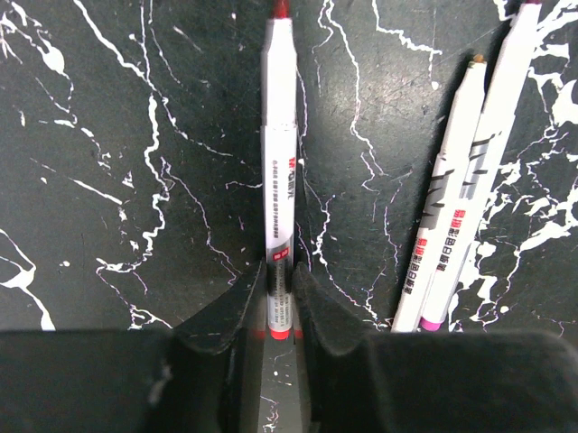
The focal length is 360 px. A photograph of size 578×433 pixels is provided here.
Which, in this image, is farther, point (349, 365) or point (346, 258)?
point (346, 258)

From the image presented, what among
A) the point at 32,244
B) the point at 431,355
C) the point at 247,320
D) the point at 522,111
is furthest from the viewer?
the point at 32,244

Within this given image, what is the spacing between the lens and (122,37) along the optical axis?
0.098m

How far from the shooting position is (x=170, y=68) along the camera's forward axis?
10.3cm

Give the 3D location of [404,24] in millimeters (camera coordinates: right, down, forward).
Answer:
(34, -54, 98)

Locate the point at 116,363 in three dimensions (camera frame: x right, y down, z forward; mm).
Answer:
(-15, 13, 32)

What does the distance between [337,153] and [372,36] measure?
0.121 feet

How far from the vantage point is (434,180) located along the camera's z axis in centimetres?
12.1

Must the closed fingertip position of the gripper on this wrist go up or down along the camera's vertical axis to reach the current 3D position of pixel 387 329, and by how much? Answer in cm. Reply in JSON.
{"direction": "down", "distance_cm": 3.6}

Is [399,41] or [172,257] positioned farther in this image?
[172,257]

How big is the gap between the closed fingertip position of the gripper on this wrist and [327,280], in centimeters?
2.3

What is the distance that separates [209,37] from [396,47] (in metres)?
0.053

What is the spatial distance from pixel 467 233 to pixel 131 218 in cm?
12.5

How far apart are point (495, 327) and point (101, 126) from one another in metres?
0.196

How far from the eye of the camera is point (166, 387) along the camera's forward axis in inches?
1.22

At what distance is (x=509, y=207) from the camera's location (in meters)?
0.134

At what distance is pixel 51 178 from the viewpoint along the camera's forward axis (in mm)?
123

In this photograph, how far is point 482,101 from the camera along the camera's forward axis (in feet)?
0.347

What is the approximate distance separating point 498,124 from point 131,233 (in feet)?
0.435

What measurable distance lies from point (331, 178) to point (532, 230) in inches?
3.42

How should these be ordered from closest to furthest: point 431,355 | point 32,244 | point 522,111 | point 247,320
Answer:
point 431,355 → point 247,320 → point 522,111 → point 32,244

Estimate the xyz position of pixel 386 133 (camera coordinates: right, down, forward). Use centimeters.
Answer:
(3.4, -2.8, 11.7)

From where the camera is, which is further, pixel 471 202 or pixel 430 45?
pixel 471 202

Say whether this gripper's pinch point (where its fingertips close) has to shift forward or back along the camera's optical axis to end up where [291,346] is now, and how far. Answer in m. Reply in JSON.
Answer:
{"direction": "forward", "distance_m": 0.031}

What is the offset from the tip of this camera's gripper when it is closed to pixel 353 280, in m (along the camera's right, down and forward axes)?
(0.033, 0.008, 0.006)

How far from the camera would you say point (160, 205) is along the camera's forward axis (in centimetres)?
13.0

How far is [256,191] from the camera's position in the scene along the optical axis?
0.128 m
